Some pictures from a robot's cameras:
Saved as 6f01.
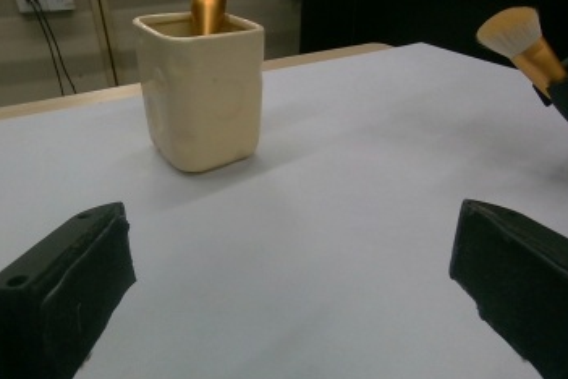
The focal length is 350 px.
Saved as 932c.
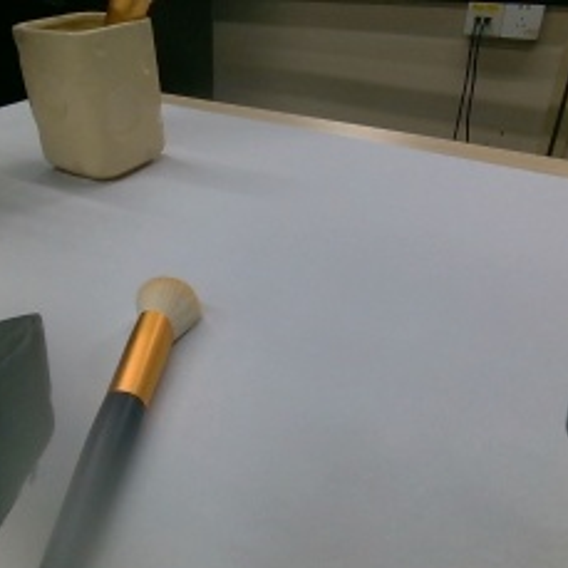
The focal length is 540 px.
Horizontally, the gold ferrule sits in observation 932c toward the left.
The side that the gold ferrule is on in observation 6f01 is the right.
